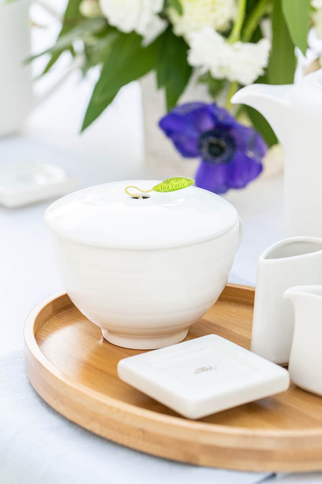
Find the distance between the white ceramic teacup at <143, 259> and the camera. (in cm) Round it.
approx. 58cm
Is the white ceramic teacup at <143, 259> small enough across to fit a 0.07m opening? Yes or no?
no
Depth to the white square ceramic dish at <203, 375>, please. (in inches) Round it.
approx. 22in
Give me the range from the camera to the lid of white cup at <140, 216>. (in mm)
approx. 601mm
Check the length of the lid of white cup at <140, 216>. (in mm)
approx. 113mm
